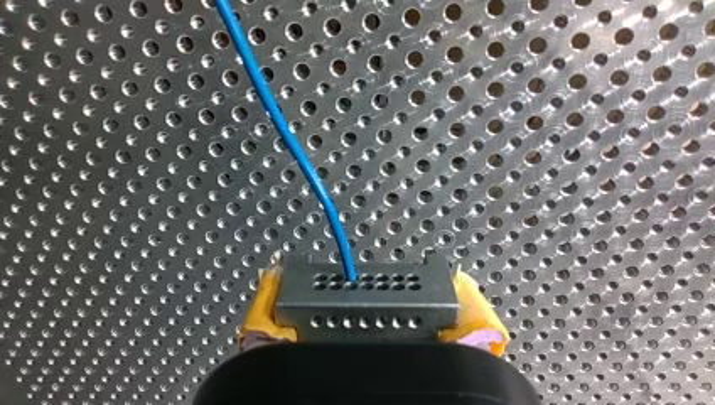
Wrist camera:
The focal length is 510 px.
[INFO] measured depth of the surface at <690, 277>: 30.8 cm.
[INFO] the surface at <24, 242> camera depth: 35.3 cm.
[INFO] Euclidean distance the surface at <188, 309> to the surface at <142, 149>: 12.5 cm.
[INFO] distance from camera to the surface at <663, 34>: 24.5 cm.
[INFO] measured depth of the surface at <188, 309>: 36.8 cm.
[INFO] camera-to-surface at <142, 149> distance: 30.6 cm.
[INFO] measured depth of the surface at <451, 118>: 27.5 cm.
[INFO] 3D dist the surface at <663, 34> to the surface at <451, 118>: 10.7 cm.
